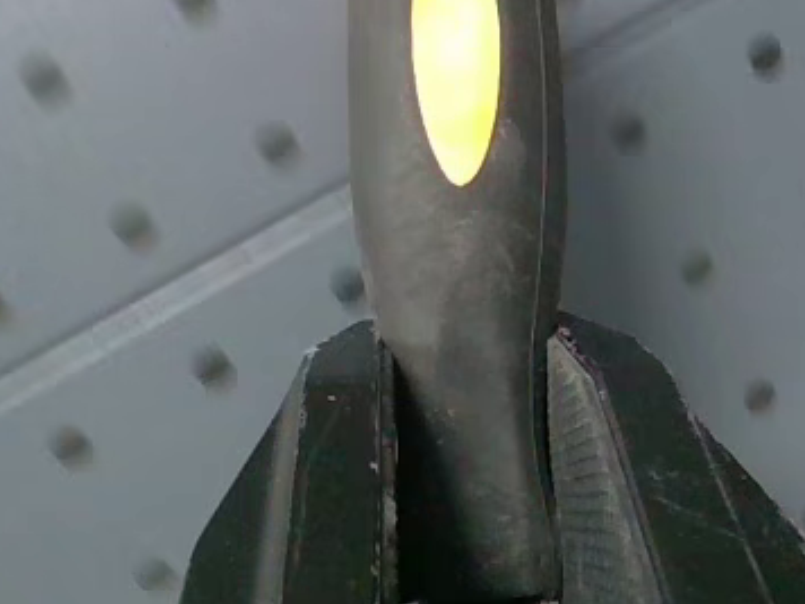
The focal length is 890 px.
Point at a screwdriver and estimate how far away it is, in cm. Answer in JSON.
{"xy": [455, 118], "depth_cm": 8.8}
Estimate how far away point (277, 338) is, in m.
0.14
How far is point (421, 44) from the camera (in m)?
0.09
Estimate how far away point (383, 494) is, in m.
0.07
